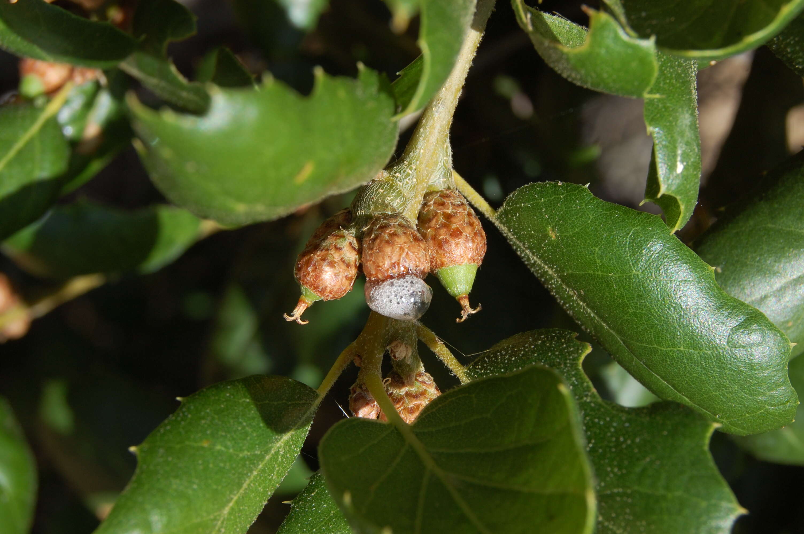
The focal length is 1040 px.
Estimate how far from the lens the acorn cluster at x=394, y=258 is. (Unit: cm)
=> Roughly 11 centimetres.
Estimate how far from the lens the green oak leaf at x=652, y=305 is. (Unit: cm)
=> Roughly 11 centimetres.
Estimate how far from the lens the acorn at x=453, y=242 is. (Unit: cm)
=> Roughly 11 centimetres.
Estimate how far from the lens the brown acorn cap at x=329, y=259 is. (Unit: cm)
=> Roughly 11 centimetres.
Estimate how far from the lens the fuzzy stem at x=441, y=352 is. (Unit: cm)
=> Roughly 12 centimetres.
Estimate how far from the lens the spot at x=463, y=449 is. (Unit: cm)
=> Roughly 11 centimetres.
